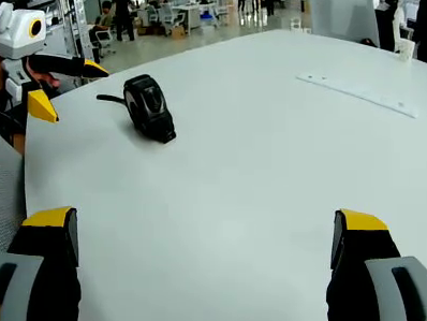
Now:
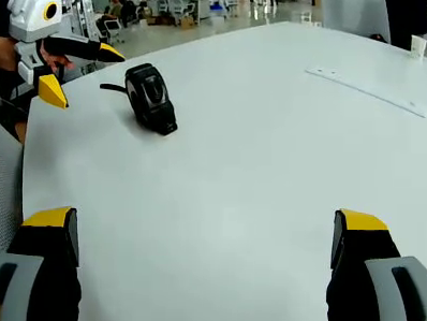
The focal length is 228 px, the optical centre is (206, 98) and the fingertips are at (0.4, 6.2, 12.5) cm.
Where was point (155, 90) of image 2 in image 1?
[154, 100]
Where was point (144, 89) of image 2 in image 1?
[143, 99]
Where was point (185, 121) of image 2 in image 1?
[183, 130]
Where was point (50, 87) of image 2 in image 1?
[40, 102]
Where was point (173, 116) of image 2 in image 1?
[171, 125]
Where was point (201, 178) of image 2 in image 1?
[200, 182]
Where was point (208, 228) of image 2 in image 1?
[209, 228]
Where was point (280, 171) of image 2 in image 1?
[276, 174]
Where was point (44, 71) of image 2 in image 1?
[33, 86]
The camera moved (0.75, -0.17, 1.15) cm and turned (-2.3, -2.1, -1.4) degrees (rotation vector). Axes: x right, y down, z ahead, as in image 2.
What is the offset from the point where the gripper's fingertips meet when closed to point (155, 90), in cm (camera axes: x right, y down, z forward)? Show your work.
In image 1: (154, 100)
Lens distortion: small
With the camera's turn undone = (154, 100) rotated by (2.3, 2.1, 1.4) degrees = (163, 90)
Shift in x = 163 − 155 = 8 px, too small to triangulate
Depth ≈ 31.0 cm
Right of the camera ≈ -7.1 cm
Down from the camera ≈ -1.1 cm
Offset = (right, down, depth) − fingertips = (-7.1, -1.1, 31.0) − (0.4, 6.2, 12.5) = (-7.5, -7.3, 18.5) cm
Between the fingers? no
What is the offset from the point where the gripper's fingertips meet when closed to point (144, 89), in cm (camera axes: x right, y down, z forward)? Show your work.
In image 1: (143, 99)
Lens distortion: small
With the camera's turn undone = (143, 99) rotated by (2.3, 2.1, 1.4) degrees = (152, 88)
Shift in x = 152 − 144 = 8 px, too small to triangulate
Depth ≈ 30.8 cm
Right of the camera ≈ -8.6 cm
Down from the camera ≈ -1.3 cm
Offset = (right, down, depth) − fingertips = (-8.6, -1.3, 30.8) − (0.4, 6.2, 12.5) = (-9.0, -7.5, 18.3) cm
Between the fingers? no
